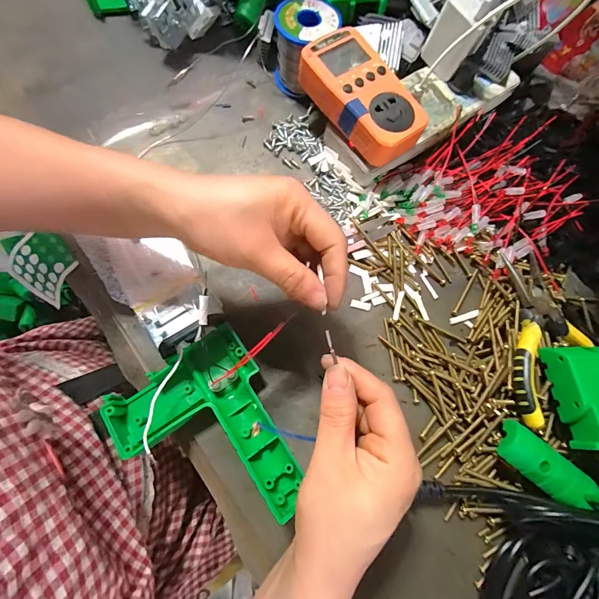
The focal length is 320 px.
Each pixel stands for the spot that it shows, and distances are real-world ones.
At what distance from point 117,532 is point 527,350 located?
352 mm

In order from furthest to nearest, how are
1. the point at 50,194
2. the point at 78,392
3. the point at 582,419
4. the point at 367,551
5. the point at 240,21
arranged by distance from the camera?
the point at 240,21
the point at 78,392
the point at 582,419
the point at 50,194
the point at 367,551

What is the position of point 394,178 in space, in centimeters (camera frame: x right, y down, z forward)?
(9.9, -12.5, 32.8)

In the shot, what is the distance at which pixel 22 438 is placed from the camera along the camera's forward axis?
0.18 m

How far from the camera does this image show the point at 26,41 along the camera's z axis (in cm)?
36.0

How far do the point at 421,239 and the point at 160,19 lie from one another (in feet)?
1.14

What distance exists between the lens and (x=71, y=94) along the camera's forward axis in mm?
341

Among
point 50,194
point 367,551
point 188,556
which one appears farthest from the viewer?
point 188,556

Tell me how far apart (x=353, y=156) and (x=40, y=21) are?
1.318ft

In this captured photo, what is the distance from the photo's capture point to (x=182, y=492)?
328 millimetres

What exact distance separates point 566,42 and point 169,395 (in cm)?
58.4

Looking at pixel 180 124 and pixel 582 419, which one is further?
pixel 180 124

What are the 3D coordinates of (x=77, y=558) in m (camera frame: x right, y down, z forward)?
(-0.122, 0.142, 0.174)

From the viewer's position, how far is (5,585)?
0.452 ft

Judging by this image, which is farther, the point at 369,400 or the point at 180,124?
the point at 180,124

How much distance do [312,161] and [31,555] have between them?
359mm

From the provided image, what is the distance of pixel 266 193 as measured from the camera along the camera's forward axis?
0.593 feet

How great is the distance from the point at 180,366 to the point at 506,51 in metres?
0.47

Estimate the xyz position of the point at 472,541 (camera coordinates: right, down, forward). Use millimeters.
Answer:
(144, 201, 263)

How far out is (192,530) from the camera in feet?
1.10

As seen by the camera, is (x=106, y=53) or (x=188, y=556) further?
(x=106, y=53)

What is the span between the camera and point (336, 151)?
332 mm

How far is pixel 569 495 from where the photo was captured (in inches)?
9.12
